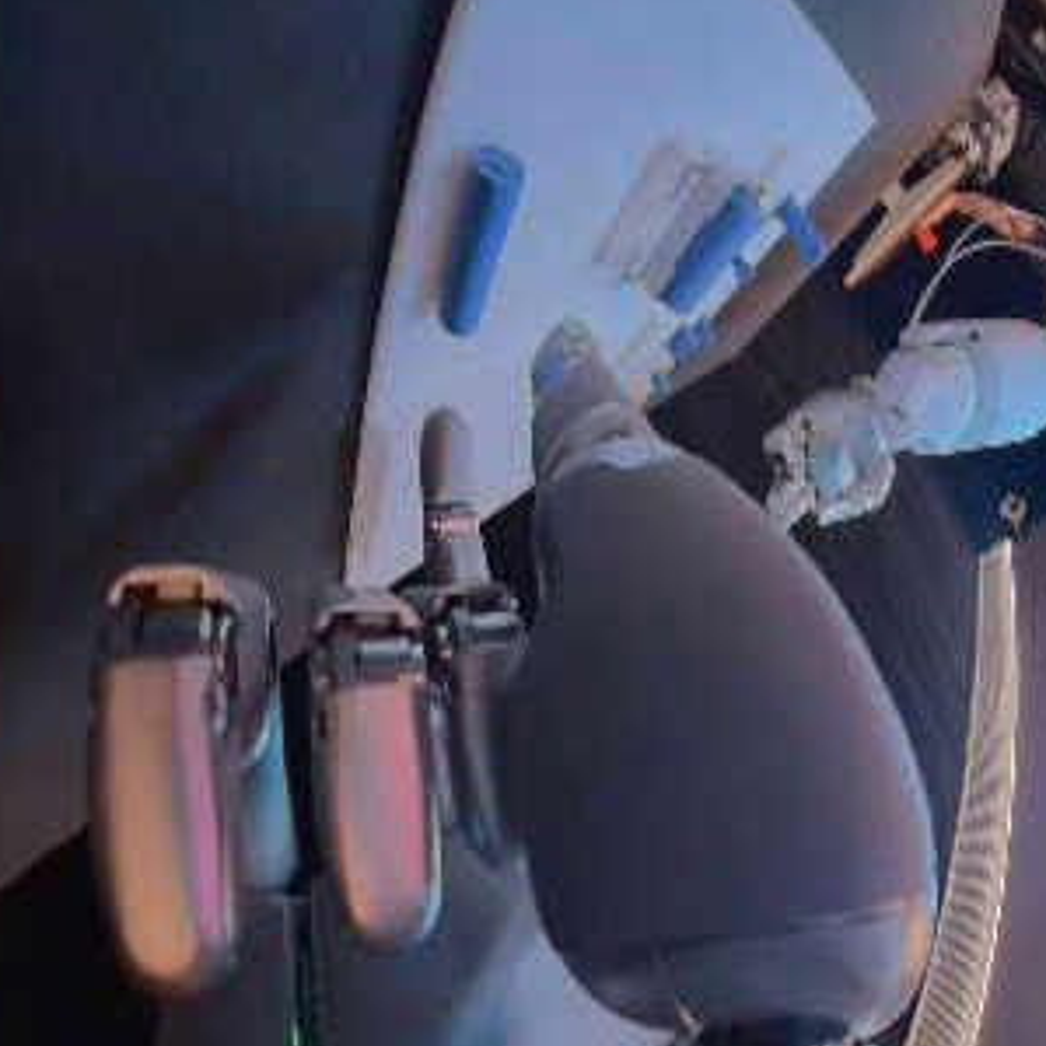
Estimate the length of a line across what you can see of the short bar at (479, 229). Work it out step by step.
Actual size: about 4.9 cm
Edge pixels: (453, 334), (500, 147)
Size in pixels = sqrt((500 - 453)^2 + (334 - 147)^2) = 193 px
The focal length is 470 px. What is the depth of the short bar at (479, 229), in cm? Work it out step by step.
Distance = focal length * actual size / size in pixels = 470 * 4.9 / 193 = 11.9 cm
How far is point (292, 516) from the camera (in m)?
0.190
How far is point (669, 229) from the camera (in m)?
0.188
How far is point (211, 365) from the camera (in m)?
0.103
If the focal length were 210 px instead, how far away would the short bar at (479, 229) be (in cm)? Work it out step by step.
Distance = focal length * actual size / size in pixels = 210 * 4.9 / 193 = 5.3 cm
